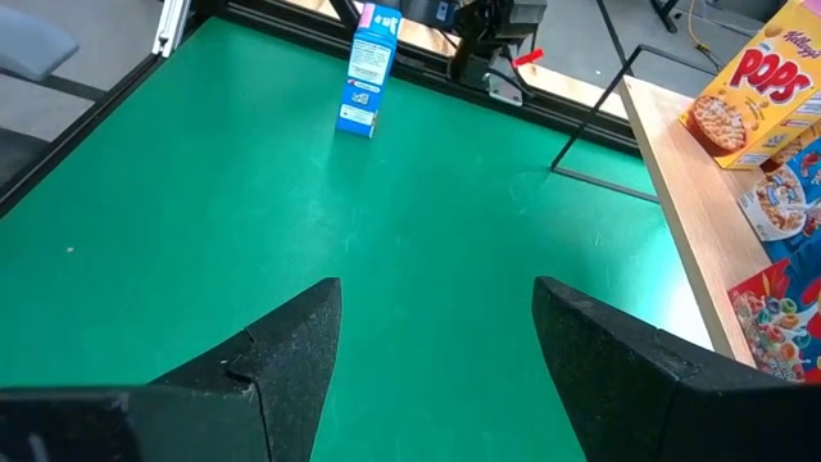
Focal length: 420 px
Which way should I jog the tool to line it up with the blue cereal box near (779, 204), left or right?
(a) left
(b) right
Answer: b
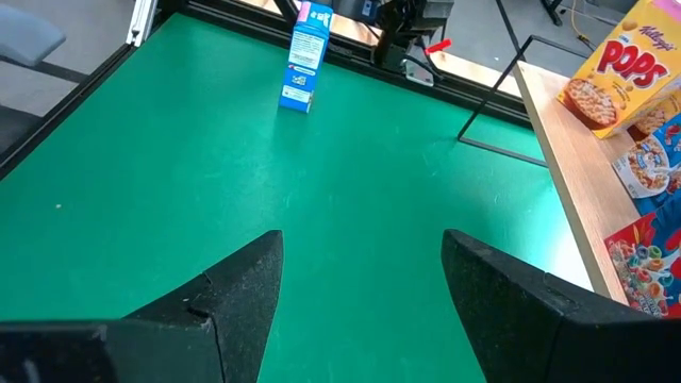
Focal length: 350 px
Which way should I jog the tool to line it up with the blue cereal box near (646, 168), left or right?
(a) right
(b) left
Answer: a
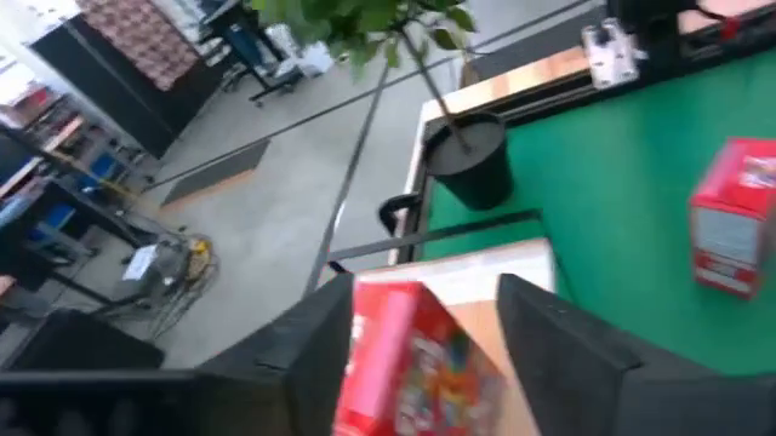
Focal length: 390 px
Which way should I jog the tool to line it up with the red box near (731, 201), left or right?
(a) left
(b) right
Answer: b
